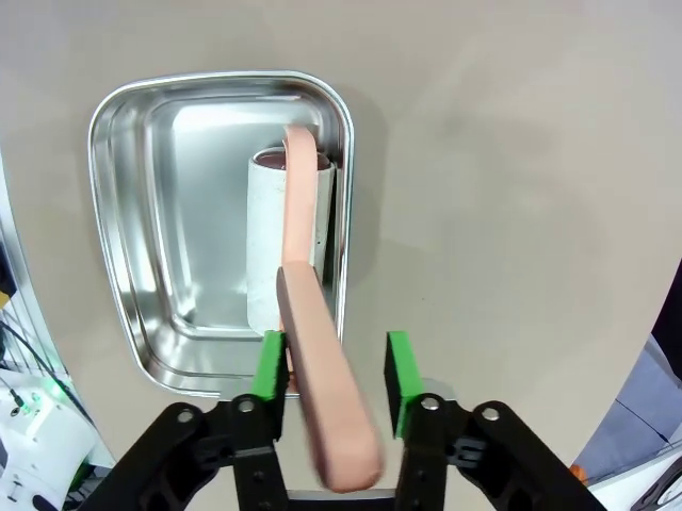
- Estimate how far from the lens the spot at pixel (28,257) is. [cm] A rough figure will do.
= 23
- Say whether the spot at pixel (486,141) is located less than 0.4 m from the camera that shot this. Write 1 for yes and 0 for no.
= 1
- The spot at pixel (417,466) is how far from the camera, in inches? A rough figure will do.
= 3
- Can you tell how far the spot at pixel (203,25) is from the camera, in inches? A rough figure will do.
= 7
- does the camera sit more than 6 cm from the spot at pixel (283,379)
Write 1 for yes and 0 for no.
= 1
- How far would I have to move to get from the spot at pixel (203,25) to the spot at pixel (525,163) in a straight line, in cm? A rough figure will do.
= 22
